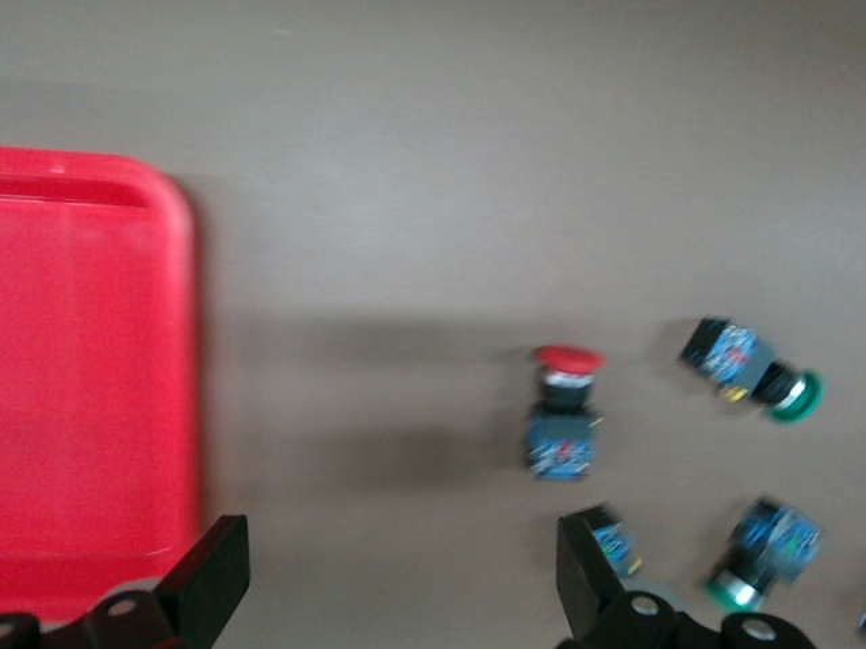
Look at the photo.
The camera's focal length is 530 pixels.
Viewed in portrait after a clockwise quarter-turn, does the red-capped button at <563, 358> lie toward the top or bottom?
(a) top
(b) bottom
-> b
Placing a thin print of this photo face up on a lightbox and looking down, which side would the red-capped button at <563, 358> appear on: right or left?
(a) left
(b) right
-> b
